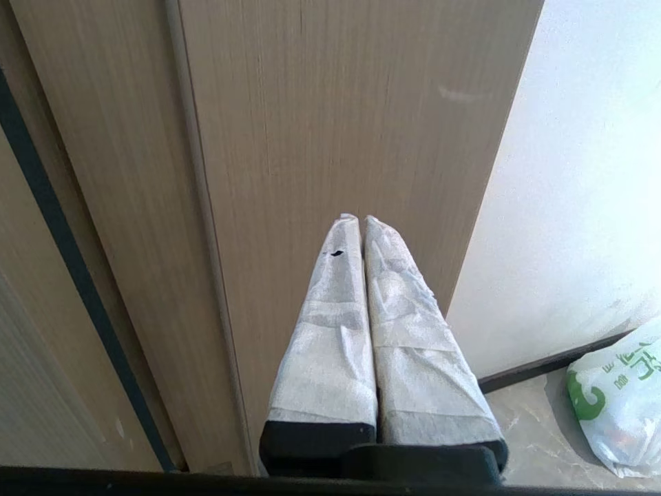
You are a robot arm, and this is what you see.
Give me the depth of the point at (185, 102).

0.22m.

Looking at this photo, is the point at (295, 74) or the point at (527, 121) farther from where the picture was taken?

The point at (527, 121).

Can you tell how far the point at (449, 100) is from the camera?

0.26m.

